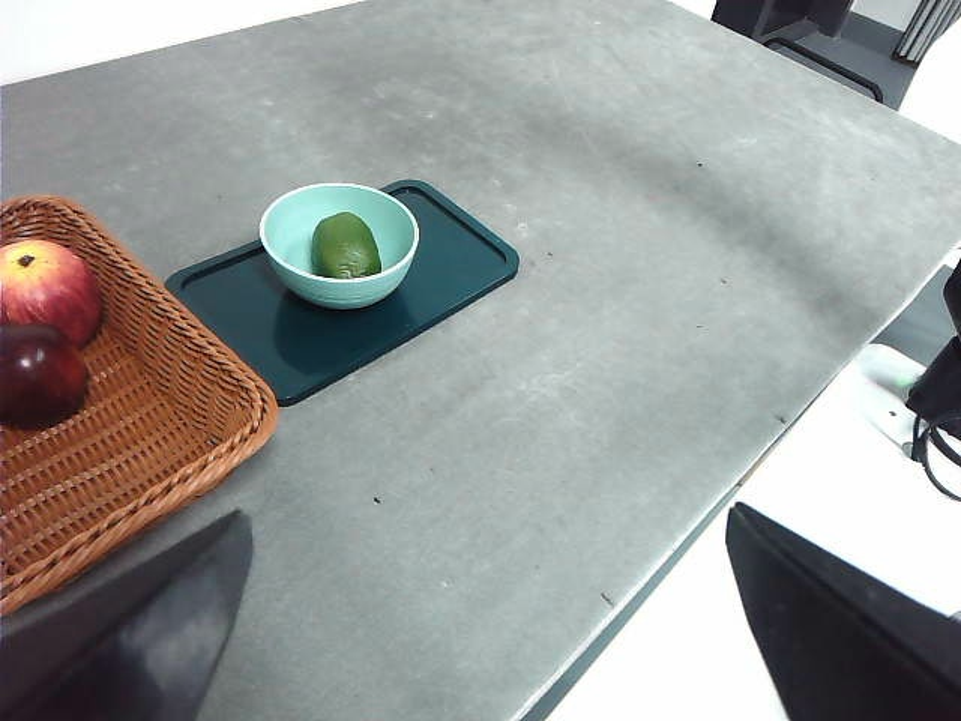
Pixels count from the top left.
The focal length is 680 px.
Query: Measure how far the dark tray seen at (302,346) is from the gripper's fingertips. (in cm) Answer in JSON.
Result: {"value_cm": 43.1}
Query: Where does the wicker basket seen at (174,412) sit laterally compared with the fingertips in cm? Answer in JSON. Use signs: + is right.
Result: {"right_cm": -21.5}
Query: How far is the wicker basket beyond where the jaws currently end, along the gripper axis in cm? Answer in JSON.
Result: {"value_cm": 31.6}
